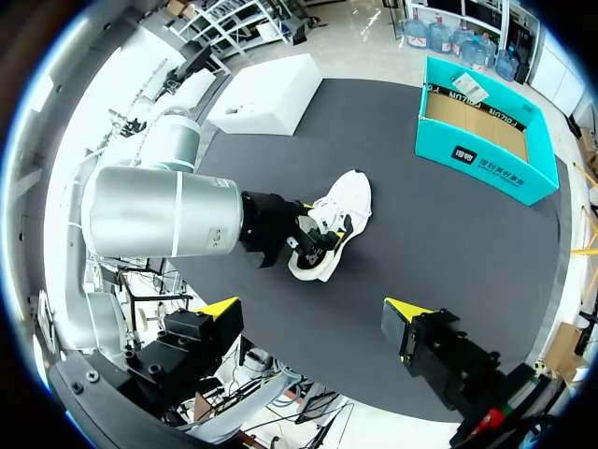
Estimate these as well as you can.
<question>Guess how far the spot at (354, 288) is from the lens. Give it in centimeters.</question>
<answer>Maybe 45.3cm.</answer>
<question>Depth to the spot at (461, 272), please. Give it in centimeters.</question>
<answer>The camera is 36.2cm from the spot at (461, 272).</answer>
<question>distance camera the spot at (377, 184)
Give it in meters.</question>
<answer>The spot at (377, 184) sits about 0.475m away.</answer>
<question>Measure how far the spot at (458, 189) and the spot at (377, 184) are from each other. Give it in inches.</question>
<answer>Best guess: 8.7in.</answer>
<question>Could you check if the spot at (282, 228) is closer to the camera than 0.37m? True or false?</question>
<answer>True.</answer>
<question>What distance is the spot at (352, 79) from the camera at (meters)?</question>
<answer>0.566m or so.</answer>
